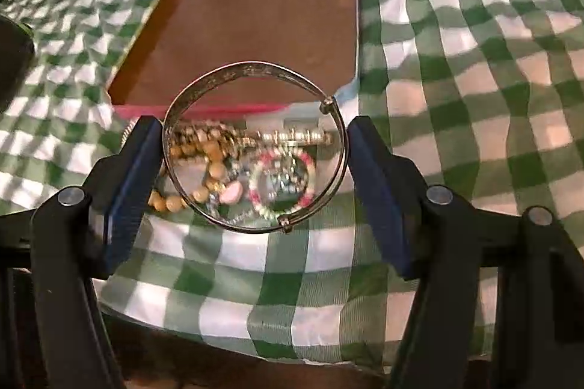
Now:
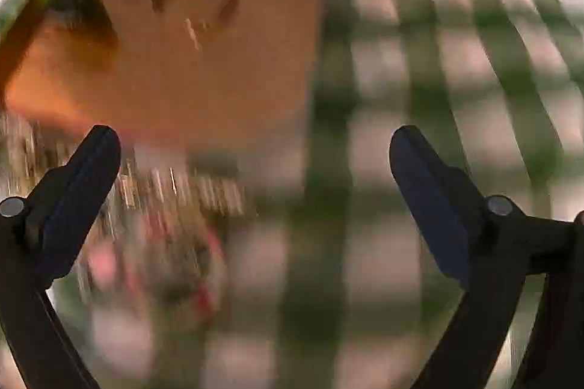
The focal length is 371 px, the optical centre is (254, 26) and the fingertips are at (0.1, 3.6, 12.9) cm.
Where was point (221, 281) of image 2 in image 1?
[315, 189]
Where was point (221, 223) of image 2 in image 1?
[312, 151]
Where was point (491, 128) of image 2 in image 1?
[480, 83]
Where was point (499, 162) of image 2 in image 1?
[487, 103]
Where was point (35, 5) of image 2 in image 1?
[143, 42]
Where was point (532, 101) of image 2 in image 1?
[509, 64]
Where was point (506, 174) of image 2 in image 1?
[491, 107]
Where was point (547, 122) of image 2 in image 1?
[521, 75]
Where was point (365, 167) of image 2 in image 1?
[397, 114]
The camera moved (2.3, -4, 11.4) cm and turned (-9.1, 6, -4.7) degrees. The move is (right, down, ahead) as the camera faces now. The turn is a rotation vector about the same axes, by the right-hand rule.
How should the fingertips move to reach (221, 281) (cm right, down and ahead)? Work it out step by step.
Match in image 1: (315, 189)
Lens distortion: too large to triangulate
Depth: about 13.9 cm
Right of the camera: about -1.5 cm
Down from the camera: about 11.6 cm
Offset = (right, down, depth) - fingertips = (-1.5, 11.6, 13.9) - (0.1, 3.6, 12.9) = (-1.6, 8.0, 1.0) cm
Between the fingers? no
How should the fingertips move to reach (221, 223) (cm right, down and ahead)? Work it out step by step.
Match in image 1: (312, 151)
Lens distortion: too large to triangulate
Depth: about 15.8 cm
Right of the camera: about -1.6 cm
Down from the camera: about 9.4 cm
Offset = (right, down, depth) - fingertips = (-1.6, 9.4, 15.8) - (0.1, 3.6, 12.9) = (-1.7, 5.8, 2.9) cm
Between the fingers? no
